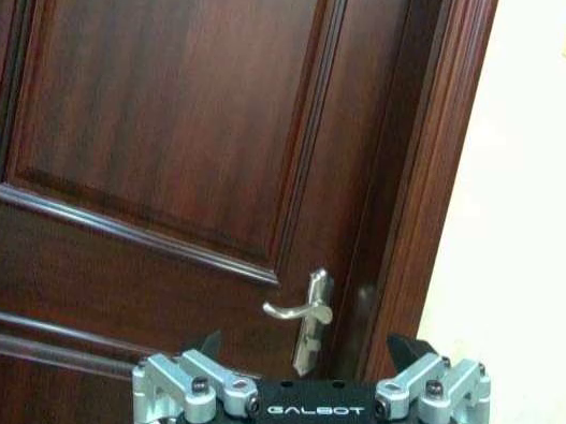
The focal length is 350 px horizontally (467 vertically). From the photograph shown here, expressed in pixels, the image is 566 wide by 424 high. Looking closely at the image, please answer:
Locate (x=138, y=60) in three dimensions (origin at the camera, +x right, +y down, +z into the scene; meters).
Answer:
(-0.209, -0.163, 0.507)

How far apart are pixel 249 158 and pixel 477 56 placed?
352 mm

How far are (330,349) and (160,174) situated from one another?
34.5 centimetres

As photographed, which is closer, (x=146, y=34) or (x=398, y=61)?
(x=146, y=34)

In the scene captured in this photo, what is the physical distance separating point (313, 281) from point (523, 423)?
1.356 feet

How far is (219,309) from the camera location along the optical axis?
55.1cm

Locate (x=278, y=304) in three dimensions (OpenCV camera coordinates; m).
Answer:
(-0.007, 0.114, 0.573)

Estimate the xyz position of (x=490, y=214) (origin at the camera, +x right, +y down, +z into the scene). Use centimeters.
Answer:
(32.9, 0.3, 54.8)

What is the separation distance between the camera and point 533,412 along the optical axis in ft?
1.94

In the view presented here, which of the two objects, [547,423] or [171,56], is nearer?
[171,56]

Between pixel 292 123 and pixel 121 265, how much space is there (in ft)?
1.01

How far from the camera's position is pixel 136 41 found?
0.51 meters

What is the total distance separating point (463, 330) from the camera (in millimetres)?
551

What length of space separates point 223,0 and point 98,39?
0.18 meters

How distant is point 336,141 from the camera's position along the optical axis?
1.903 ft

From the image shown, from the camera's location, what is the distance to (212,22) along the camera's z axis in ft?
1.73

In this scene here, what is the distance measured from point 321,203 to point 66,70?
1.311 feet

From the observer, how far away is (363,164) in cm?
59.2

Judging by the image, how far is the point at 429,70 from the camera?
0.52m

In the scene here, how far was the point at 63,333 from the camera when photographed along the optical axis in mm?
502
